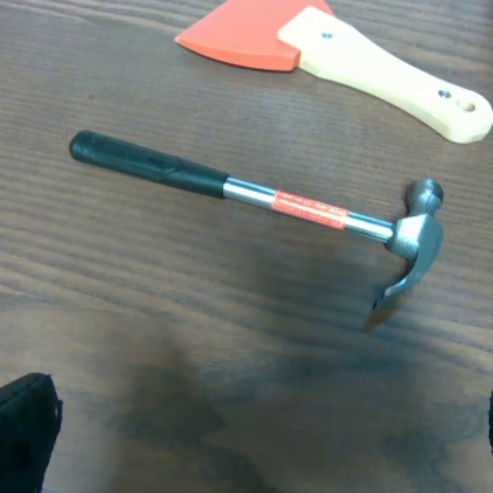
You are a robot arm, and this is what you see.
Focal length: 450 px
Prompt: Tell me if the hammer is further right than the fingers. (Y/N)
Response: Y

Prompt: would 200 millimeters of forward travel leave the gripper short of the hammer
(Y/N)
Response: N

